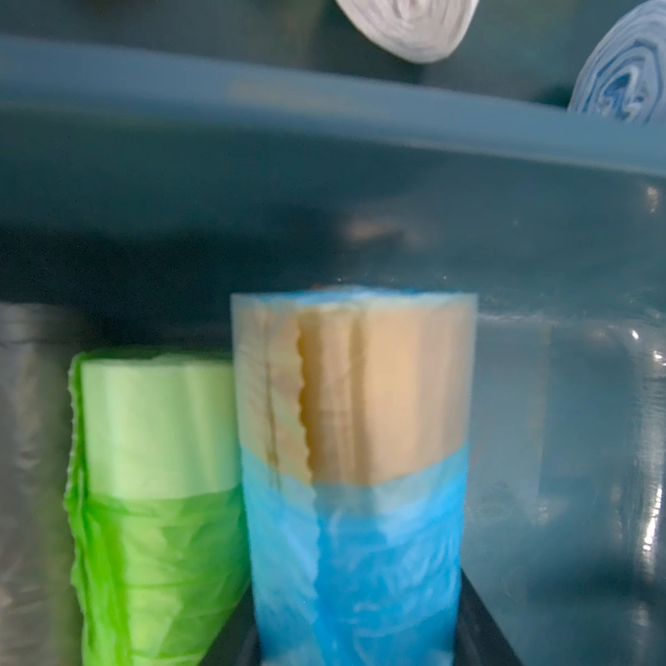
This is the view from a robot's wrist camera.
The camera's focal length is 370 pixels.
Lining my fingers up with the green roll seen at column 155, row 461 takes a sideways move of 3.9 centimetres left.
